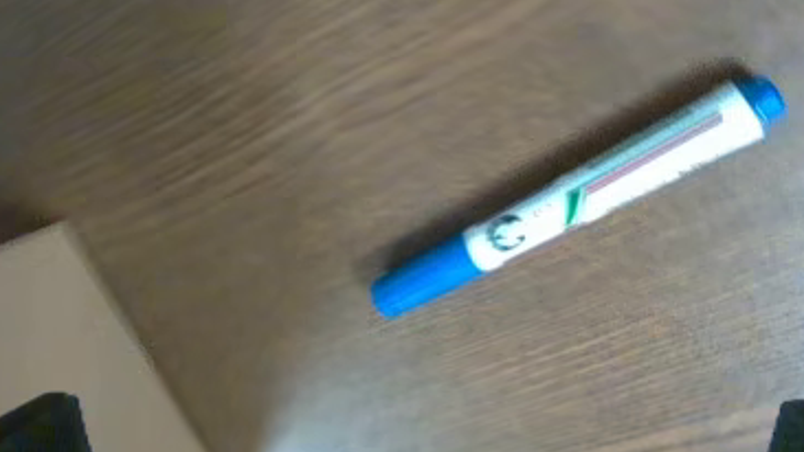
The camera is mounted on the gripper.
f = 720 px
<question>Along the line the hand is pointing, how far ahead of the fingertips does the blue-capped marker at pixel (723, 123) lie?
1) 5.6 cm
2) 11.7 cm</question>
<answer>2</answer>
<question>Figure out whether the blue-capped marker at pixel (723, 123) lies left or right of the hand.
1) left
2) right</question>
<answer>2</answer>
